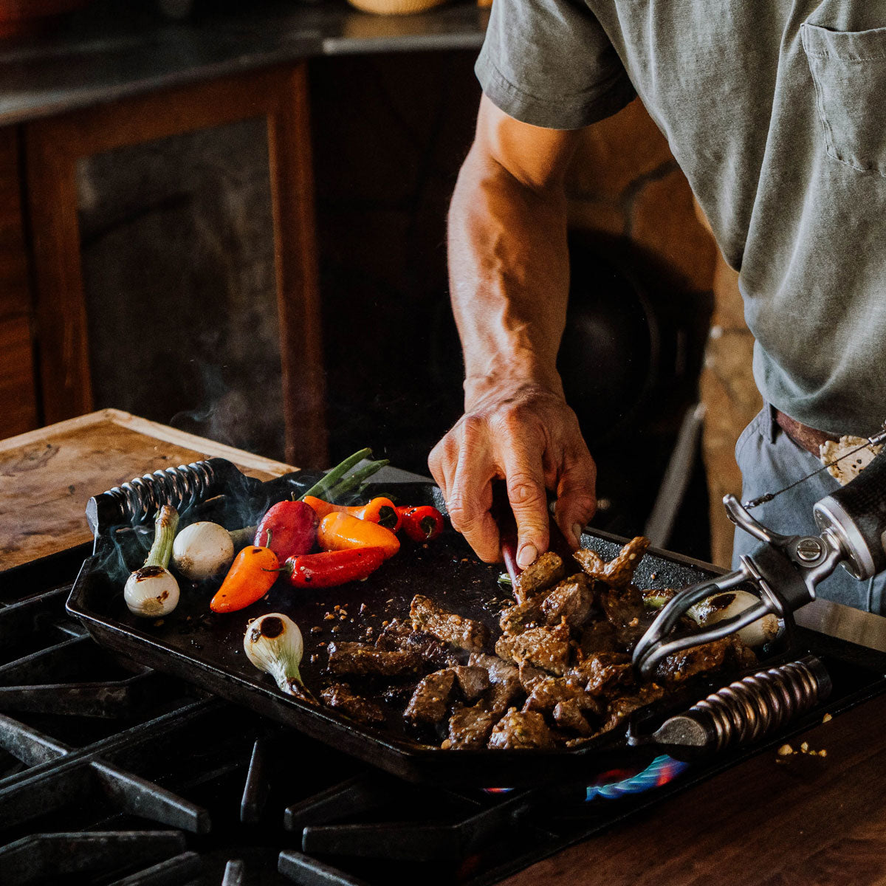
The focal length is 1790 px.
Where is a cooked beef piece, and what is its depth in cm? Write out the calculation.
Position in the image: (704, 660)
Edges: (656, 672), (751, 650)
Size in the image = √((751 − 656)² + (672 − 650)²) = 98 px
Physical size ≈ 5.9 cm
Distance = focal length × physical size / size in the image = 1790 × 5.9 / 98 = 107.8 cm
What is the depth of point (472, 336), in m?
1.369
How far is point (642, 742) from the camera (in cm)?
98.1
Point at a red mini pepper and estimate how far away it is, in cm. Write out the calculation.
Position in the image: (332, 567)
Edges: (283, 574), (384, 559)
Size in the image = √((384 − 283)² + (574 − 559)²) = 102 px
Physical size ≈ 6.9 cm
Distance = focal length × physical size / size in the image = 1790 × 6.9 / 102 = 121.1 cm
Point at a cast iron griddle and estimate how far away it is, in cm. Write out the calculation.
Position in the image: (320, 622)
Edges: (71, 591), (718, 684)
Size in the image = √((718 − 71)² + (684 − 591)²) = 654 px
Physical size ≈ 42.9 cm
Distance = focal length × physical size / size in the image = 1790 × 42.9 / 654 = 117.4 cm
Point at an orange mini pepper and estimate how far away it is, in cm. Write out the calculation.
Position in the image: (360, 511)
Edges: (302, 500), (399, 515)
Size in the image = √((399 − 302)² + (515 − 500)²) = 98 px
Physical size ≈ 7.0 cm
Distance = focal length × physical size / size in the image = 1790 × 7.0 / 98 = 127.9 cm
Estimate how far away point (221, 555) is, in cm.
122.9
